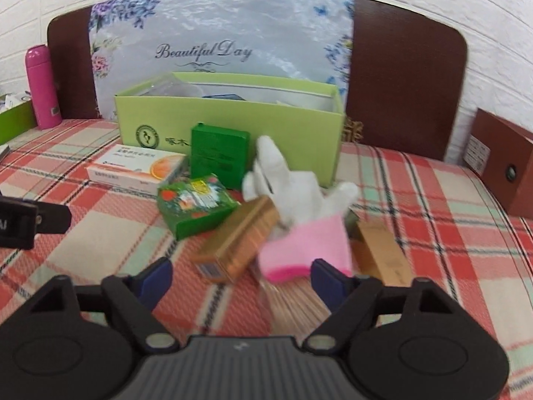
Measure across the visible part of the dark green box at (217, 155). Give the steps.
Physical span ≈ 6.4 cm
Edges: (190, 151), (248, 161)
Span in the image = √((248 - 190)² + (161 - 151)²) = 59 px
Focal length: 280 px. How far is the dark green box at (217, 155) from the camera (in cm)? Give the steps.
Distance from the camera = focal length × physical span / span in the image = 280 × 6.4 / 59 = 30.4 cm
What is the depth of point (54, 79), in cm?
50.1
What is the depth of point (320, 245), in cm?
19.0
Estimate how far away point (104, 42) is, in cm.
42.6
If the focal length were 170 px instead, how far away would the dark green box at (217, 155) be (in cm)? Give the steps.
Distance from the camera = focal length × physical span / span in the image = 170 × 6.4 / 59 = 18.4 cm
